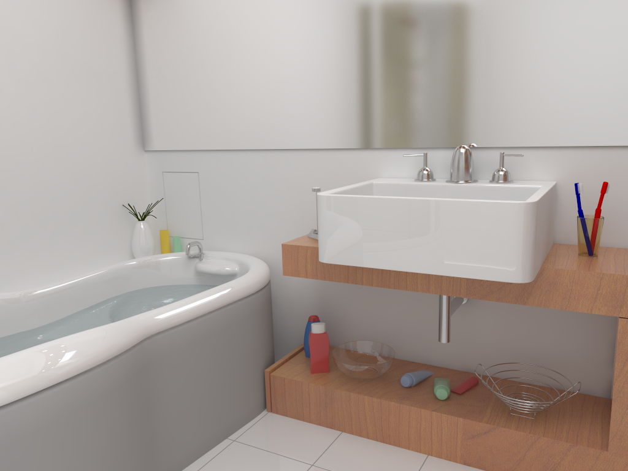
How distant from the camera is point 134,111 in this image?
2.69m

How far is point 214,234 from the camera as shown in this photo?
2.65m

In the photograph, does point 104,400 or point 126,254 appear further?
point 126,254

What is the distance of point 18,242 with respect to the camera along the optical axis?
2213 mm

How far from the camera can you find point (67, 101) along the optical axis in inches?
93.0

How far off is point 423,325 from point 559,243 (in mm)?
612

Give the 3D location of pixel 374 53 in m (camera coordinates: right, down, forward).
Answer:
(0.23, -0.70, 2.08)

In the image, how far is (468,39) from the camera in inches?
75.0

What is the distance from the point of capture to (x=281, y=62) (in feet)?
7.49

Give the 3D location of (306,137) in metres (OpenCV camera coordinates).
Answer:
(-0.03, -0.41, 2.29)

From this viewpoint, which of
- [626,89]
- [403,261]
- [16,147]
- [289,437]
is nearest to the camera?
[403,261]

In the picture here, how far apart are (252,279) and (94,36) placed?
1.35 metres

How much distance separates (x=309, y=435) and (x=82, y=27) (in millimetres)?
1984

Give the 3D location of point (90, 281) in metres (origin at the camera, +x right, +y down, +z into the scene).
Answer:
(-0.92, 0.19, 2.24)

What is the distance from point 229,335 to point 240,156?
34.6 inches

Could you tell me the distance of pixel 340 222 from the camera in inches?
66.0

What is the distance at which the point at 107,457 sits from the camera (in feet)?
4.59

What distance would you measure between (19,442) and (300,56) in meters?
1.69

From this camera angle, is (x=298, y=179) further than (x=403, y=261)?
Yes

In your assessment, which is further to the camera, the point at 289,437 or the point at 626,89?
the point at 289,437

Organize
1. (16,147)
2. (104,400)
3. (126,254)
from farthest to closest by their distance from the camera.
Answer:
(126,254), (16,147), (104,400)

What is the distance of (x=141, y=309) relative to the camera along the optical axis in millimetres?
2185

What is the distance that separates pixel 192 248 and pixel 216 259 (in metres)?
0.27
